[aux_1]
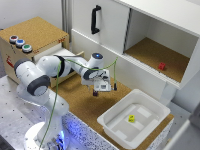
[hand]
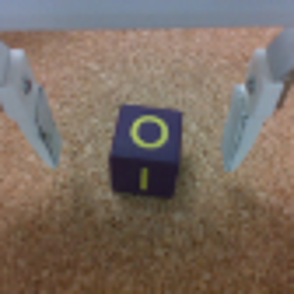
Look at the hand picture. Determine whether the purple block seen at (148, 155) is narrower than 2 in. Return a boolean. True
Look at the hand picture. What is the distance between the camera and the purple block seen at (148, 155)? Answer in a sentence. The depth is 6.9 in.
